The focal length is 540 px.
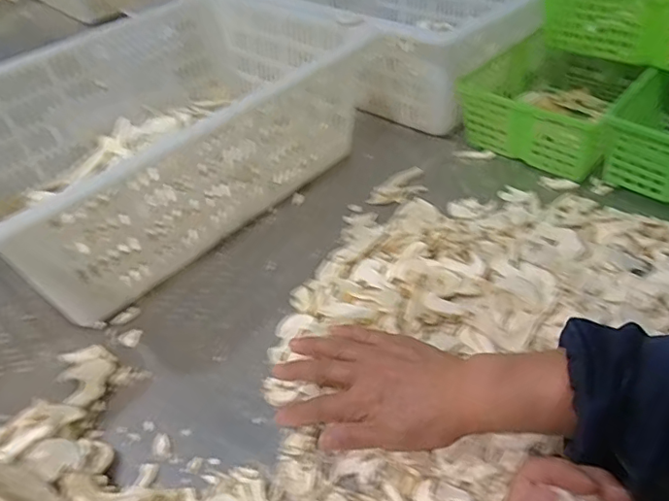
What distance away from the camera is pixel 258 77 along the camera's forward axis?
952 millimetres

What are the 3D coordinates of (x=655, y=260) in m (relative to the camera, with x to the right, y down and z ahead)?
(0.361, 0.011, 0.594)

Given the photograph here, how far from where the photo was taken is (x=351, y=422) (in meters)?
0.470

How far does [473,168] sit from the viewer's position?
779 mm

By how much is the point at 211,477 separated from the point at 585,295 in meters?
0.393

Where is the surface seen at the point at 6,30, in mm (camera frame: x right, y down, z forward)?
(-873, -589, 1463)

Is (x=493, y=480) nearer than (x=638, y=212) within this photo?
Yes

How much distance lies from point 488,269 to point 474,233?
10.1 centimetres

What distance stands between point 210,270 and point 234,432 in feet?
0.750

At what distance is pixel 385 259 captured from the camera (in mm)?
646

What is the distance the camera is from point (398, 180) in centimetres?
77.4

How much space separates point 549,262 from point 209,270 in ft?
1.333

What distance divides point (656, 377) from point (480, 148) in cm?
49.6

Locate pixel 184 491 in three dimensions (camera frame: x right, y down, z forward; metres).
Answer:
(-0.124, 0.200, 0.484)

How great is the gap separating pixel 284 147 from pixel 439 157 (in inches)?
9.26

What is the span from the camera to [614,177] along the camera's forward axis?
0.692 metres

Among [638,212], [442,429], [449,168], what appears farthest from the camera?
[449,168]

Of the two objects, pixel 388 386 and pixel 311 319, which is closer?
pixel 388 386

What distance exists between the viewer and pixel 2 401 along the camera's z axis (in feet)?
1.946

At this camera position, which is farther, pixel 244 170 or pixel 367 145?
pixel 367 145

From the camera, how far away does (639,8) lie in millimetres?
666

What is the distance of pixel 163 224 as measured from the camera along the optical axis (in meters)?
0.639

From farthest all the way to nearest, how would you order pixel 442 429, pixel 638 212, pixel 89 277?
pixel 638 212
pixel 89 277
pixel 442 429
